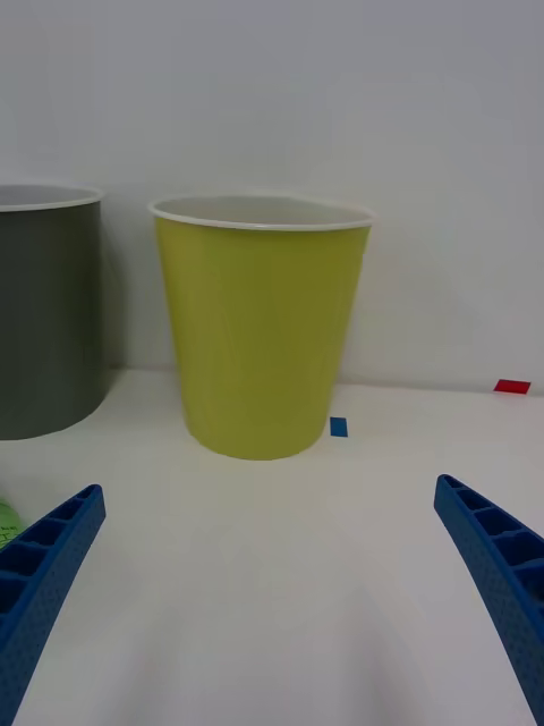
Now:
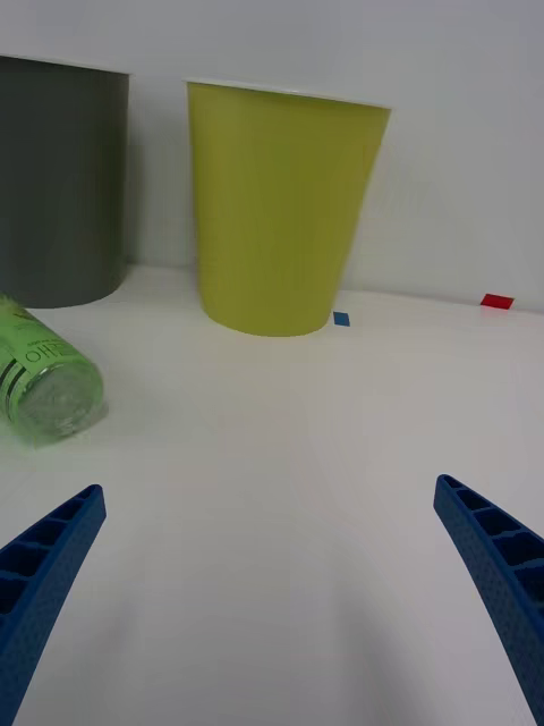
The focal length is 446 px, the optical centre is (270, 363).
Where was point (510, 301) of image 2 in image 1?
[527, 385]
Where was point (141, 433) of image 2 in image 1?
[99, 622]
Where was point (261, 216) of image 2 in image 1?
[237, 345]
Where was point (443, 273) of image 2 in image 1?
[449, 362]
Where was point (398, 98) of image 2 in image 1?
[384, 194]
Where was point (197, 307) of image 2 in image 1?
[183, 424]
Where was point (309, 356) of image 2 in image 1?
[300, 485]
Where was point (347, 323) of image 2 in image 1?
[344, 433]
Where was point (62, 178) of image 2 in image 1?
[30, 313]
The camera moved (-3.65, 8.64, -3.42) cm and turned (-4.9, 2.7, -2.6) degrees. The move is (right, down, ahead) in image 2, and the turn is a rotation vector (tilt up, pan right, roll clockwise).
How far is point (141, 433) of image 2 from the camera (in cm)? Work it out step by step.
Same point in image 1: (99, 622)
Lens distortion: small
Corrected for the turn = (99, 622) rotated by (4.9, -2.7, 2.6) degrees = (72, 570)
Parallax in y = 570 − 433 = 137 px
Pixels from centre = 570 − 363 = 207 px
Depth = (focal length × move down − pixels from centre × move ahead) ÷ parallax = (446 × 8.64 − 207 × (-3.42)) ÷ 137 = (3853.44 − (-707.94)) ÷ 137 = 4561.38 ÷ 137 = 33.3 cm
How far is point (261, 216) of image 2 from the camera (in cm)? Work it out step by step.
Same point in image 1: (237, 345)
Lens distortion: small
Corrected for the turn = (237, 345) rotated by (4.9, -2.7, 2.6) degrees = (217, 304)
Parallax in y = 304 − 216 = 88 px
Pixels from centre = 304 − 363 = -59 px
Depth = (focal length × move down − pixels from centre × move ahead) ÷ parallax = (446 × 8.64 − (-59) × (-3.42)) ÷ 88 = (3853.44 − 201.78) ÷ 88 = 3651.66 ÷ 88 = 41.5 cm
